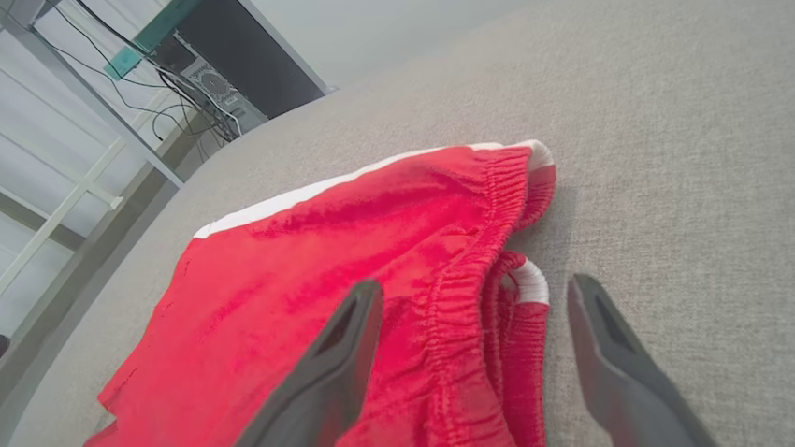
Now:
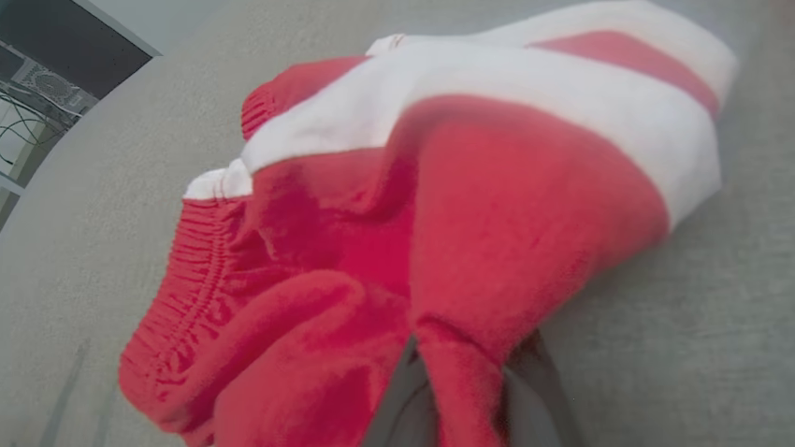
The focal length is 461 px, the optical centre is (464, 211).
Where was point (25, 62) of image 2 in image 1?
[197, 60]
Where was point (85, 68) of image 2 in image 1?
[247, 76]
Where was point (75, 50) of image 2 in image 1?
[240, 56]
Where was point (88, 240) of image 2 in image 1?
hidden
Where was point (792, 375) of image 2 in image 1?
out of view
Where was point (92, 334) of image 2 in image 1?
hidden
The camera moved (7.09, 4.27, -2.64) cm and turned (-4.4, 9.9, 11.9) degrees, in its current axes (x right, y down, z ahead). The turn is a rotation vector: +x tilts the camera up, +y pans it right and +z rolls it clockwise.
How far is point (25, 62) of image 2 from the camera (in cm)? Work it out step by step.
Match in image 1: (197, 60)
Lens distortion: too large to triangulate
Estimated depth ≈ 99.1 cm
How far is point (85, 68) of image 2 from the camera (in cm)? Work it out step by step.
Match in image 1: (247, 76)
Lens distortion: too large to triangulate
Estimated depth ≈ 108.0 cm
